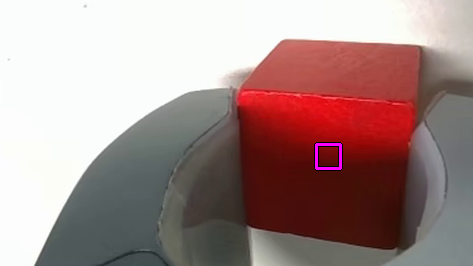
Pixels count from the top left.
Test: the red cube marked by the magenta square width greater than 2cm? Yes
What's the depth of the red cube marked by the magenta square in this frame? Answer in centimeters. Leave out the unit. 11.1
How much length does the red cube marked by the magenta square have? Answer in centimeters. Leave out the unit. 5.3
